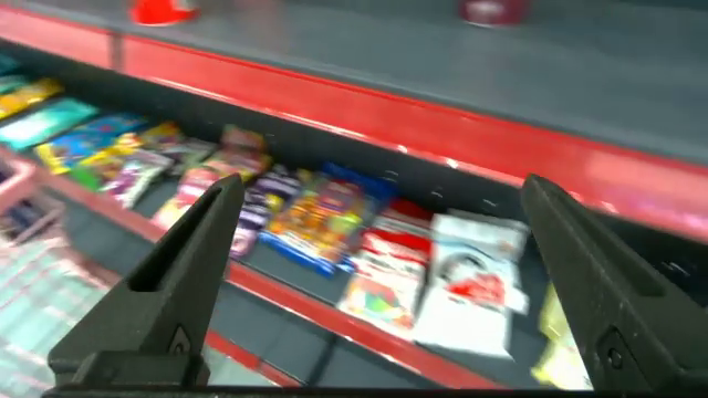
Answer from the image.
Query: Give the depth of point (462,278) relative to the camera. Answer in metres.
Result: Around 0.599 metres.
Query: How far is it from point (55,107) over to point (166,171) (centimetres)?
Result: Around 50.1 centimetres.
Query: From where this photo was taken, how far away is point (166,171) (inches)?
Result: Around 33.3 inches.
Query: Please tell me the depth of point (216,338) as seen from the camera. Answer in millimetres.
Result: Around 1005 millimetres.
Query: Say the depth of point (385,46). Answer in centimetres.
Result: Around 33.5 centimetres.
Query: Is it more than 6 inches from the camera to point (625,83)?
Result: Yes.
